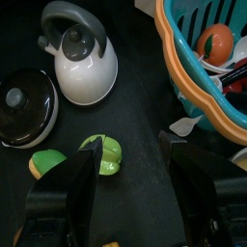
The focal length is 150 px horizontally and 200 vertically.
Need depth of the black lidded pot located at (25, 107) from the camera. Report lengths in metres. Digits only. 0.259
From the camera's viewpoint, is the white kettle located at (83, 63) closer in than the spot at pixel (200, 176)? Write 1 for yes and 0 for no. 0
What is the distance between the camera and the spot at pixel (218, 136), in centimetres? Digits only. 27.3
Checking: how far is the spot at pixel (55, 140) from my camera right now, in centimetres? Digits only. 28.6
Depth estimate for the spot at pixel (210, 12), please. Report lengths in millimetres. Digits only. 270
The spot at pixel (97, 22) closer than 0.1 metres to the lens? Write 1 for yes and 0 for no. 0
